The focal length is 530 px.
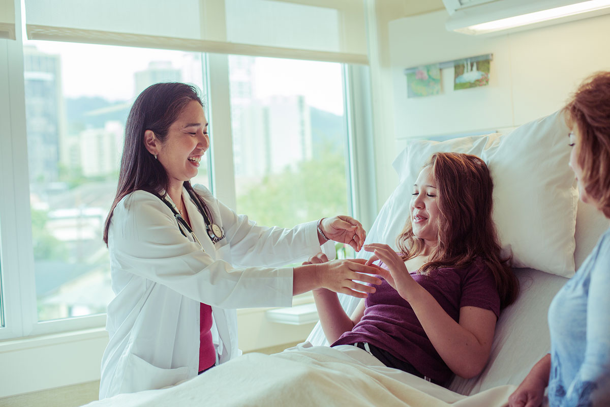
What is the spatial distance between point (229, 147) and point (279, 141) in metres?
0.33

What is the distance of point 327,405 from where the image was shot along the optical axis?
1.02 m

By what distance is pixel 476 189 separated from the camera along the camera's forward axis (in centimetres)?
161

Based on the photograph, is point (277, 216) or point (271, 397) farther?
point (277, 216)

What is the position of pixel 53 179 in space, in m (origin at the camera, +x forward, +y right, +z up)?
(2.20, -1.04, 0.10)

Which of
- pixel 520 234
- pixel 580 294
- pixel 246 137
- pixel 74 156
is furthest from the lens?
pixel 246 137

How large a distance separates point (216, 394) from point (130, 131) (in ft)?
2.74

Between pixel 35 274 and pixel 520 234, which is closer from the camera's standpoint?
pixel 520 234

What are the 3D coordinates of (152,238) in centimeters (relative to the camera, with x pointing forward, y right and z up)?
(141, -40, -9)

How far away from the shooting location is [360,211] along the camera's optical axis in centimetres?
299

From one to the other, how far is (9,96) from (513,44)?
2090 mm

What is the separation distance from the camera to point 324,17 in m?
2.68

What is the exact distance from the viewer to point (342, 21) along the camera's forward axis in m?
2.74

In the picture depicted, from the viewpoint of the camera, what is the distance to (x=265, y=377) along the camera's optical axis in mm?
1113

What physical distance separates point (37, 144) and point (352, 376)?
1.68m

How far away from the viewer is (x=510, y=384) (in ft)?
4.39

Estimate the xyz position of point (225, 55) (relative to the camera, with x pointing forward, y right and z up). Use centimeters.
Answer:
(253, -38, 70)

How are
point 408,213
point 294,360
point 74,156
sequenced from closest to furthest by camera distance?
point 294,360 < point 408,213 < point 74,156

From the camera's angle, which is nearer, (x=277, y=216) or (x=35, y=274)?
(x=35, y=274)

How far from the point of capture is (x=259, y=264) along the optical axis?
6.35 ft

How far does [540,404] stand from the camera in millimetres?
1153

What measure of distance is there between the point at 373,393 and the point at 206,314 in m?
0.67

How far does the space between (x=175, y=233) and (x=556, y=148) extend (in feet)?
3.63
